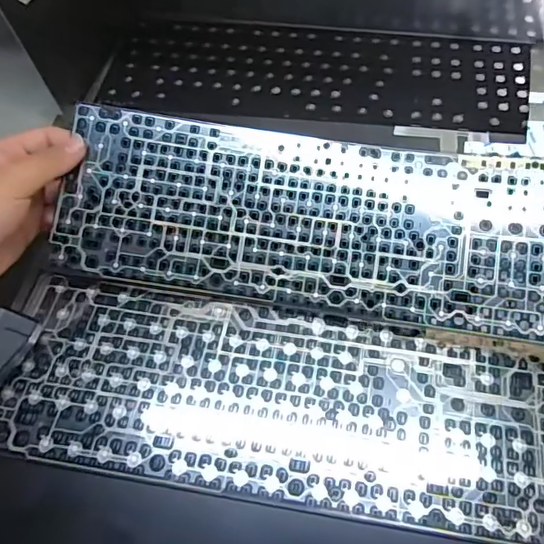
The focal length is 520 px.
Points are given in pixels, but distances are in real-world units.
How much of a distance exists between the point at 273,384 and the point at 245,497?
6.7 cm

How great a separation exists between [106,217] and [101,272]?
0.129 feet

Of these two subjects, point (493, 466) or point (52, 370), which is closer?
point (493, 466)

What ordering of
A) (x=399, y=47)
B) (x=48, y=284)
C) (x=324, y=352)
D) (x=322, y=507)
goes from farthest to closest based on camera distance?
(x=399, y=47) → (x=48, y=284) → (x=324, y=352) → (x=322, y=507)

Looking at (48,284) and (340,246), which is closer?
(340,246)

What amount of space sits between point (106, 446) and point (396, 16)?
47.6cm

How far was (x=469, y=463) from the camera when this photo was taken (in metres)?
0.323

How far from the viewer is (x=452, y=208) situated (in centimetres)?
34.7

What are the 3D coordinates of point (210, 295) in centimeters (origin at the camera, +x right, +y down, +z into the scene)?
(-4.3, 1.6, 38.8)

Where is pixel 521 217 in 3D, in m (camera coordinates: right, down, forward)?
(0.166, -0.036, 0.332)

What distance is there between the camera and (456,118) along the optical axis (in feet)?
1.472

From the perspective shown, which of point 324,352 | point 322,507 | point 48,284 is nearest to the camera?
point 322,507

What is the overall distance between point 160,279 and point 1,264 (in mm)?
111

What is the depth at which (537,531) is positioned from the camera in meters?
0.303

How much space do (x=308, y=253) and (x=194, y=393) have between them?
118 mm

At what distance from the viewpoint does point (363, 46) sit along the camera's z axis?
0.505m

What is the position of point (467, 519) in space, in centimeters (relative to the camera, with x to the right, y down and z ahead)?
(11.3, 14.0, 30.9)

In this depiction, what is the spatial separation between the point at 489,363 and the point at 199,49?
0.405m

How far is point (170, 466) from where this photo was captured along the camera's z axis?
13.39 inches

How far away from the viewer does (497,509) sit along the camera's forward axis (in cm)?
31.1

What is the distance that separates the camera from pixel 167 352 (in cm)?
37.3

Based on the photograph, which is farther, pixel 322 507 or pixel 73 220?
pixel 73 220

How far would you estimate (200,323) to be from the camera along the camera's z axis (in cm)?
38.0
